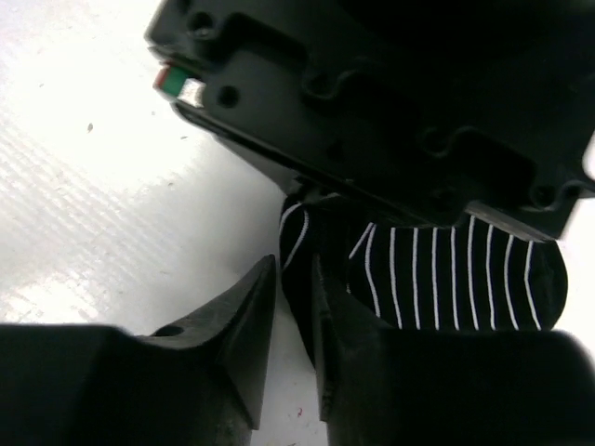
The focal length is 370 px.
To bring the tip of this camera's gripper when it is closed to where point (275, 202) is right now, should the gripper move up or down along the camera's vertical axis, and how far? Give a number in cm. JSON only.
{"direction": "up", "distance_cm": 2.7}

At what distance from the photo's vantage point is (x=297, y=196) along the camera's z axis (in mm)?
146

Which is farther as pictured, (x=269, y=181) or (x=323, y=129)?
(x=269, y=181)

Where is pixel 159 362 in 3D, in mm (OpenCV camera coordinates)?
(-18, 17, 44)

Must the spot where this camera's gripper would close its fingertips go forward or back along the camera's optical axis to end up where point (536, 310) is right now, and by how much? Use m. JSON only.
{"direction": "forward", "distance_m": 0.039}

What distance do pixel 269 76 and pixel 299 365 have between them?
12.7 cm

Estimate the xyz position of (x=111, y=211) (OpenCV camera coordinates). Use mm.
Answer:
(-73, -4, 138)

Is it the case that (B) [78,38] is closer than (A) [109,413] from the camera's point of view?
No

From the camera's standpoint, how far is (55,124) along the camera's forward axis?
0.14 meters

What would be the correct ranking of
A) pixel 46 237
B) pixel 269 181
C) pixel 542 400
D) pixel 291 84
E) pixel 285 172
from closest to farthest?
pixel 542 400, pixel 291 84, pixel 285 172, pixel 46 237, pixel 269 181

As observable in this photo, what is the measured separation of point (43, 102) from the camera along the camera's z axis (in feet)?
0.44

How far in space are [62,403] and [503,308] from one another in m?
0.20

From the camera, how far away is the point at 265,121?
62 millimetres

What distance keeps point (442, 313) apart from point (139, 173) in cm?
14.6

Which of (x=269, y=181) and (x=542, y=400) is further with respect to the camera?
(x=269, y=181)

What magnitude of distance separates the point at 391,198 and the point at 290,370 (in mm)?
114

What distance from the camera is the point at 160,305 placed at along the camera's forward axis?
0.14 m

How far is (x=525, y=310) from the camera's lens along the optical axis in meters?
0.19

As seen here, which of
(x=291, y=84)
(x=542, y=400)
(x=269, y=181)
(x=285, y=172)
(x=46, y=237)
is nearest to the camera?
(x=542, y=400)

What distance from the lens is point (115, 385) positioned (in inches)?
1.46

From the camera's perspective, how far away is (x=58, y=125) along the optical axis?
0.14 meters

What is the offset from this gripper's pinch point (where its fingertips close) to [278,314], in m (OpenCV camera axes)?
(-0.006, 0.021, 0.005)

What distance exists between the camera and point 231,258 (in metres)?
0.15

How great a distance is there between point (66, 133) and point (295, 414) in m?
0.14

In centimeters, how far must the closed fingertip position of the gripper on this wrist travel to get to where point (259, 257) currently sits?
1.5

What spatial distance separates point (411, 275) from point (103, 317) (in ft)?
0.42

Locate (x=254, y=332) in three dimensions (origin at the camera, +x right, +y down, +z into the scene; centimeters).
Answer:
(-1.4, 3.1, 10.2)
